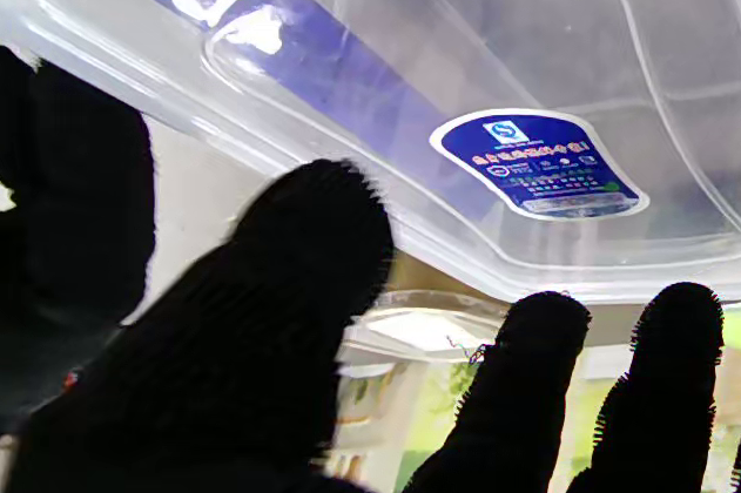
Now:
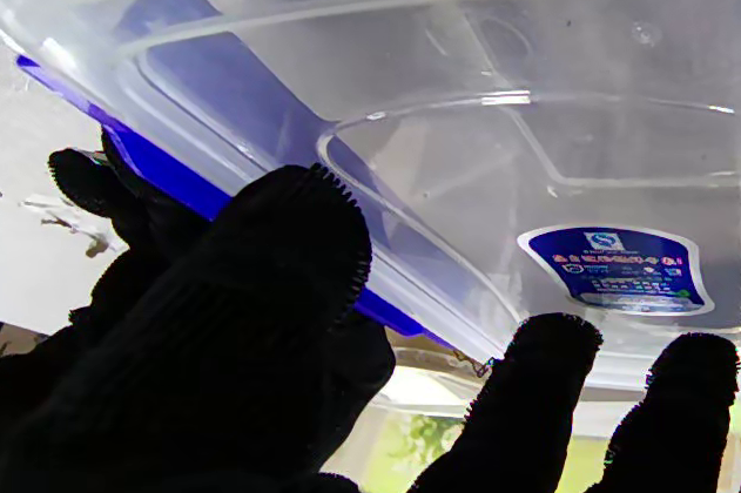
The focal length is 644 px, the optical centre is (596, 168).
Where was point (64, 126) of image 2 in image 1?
hidden
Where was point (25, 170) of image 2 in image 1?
hidden
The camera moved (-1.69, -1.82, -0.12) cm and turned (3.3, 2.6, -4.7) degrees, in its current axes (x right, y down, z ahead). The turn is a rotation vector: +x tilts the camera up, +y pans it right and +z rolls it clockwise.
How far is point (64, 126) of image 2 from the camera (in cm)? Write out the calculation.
In image 1: hidden, so can't triangulate
Depth by eye: about 28.9 cm
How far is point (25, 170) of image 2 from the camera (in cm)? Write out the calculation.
In image 1: hidden, so can't triangulate
Depth by eye: about 34.2 cm
